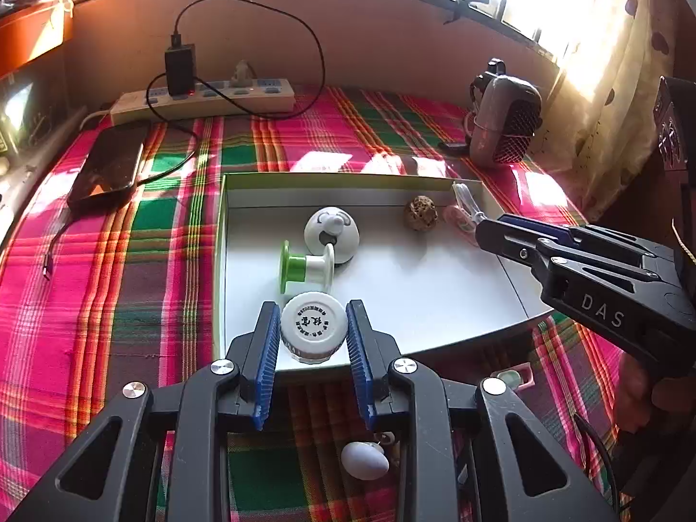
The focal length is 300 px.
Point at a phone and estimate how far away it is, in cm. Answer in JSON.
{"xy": [108, 170], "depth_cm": 23.8}
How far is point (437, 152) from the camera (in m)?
0.355
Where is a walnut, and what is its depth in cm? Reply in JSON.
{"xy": [421, 211], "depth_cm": 22.5}
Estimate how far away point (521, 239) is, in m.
0.126
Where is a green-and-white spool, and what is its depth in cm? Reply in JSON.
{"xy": [307, 267], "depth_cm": 17.6}
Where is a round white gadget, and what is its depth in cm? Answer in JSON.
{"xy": [332, 231], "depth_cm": 20.3}
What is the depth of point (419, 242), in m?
0.235
